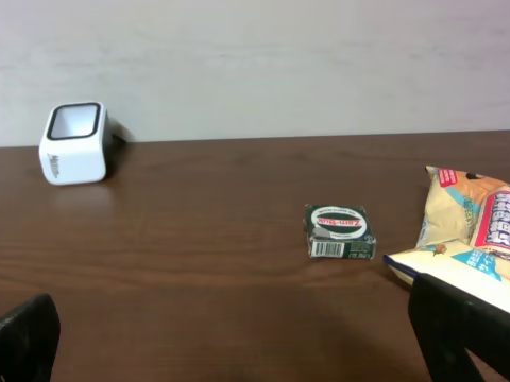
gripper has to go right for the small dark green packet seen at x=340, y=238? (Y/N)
Y

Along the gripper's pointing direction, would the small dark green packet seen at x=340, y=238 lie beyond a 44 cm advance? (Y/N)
N

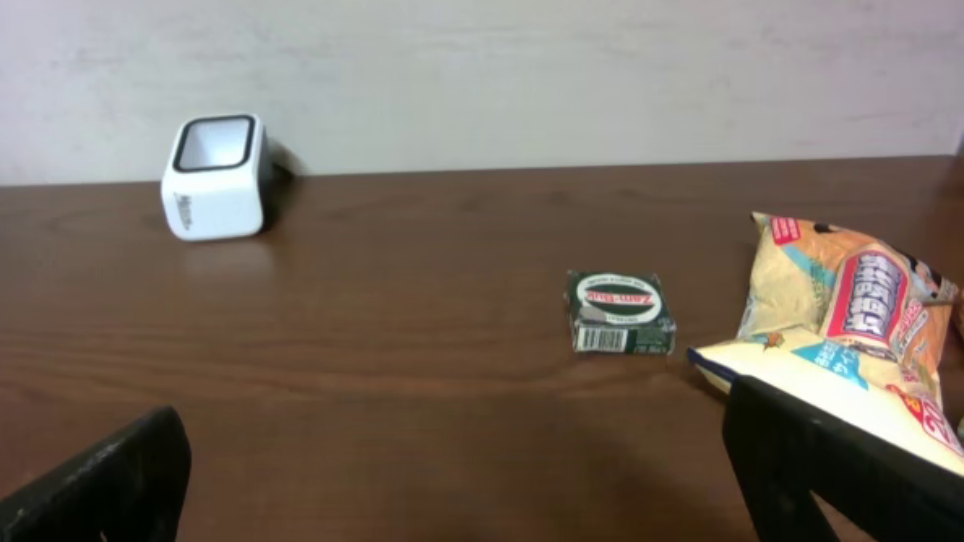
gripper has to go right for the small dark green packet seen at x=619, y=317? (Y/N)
Y

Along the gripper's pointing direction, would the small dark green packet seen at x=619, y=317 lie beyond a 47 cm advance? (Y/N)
N

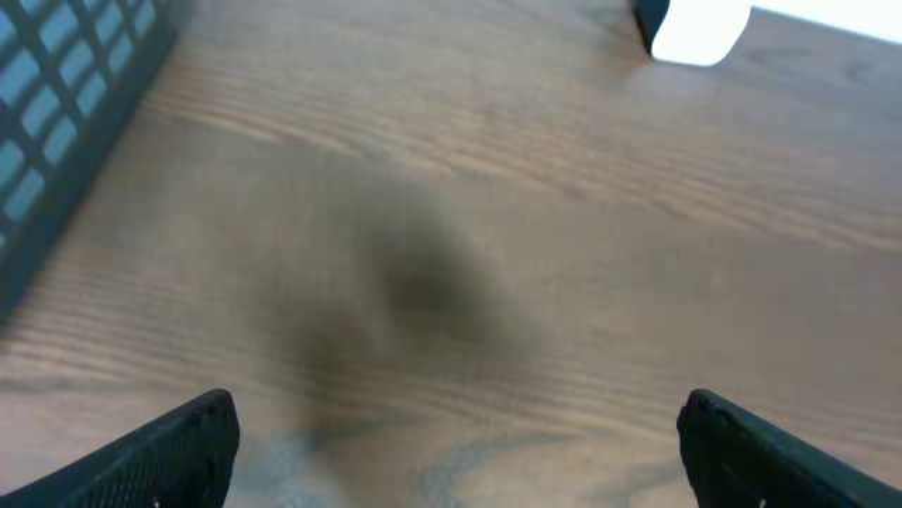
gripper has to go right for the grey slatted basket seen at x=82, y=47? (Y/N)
N

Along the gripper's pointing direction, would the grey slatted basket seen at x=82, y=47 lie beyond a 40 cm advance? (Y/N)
N

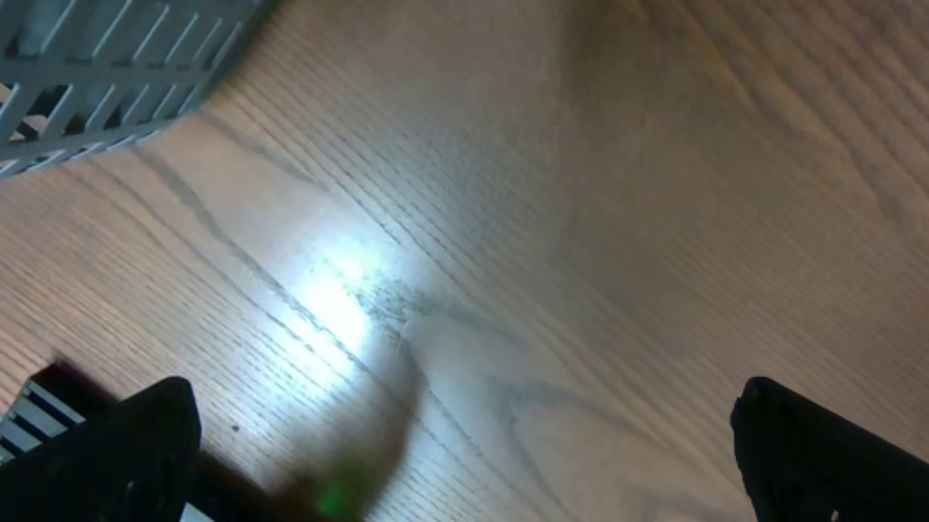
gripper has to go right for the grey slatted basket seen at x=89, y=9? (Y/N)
N

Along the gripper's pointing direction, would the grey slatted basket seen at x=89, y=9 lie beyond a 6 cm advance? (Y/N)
Y

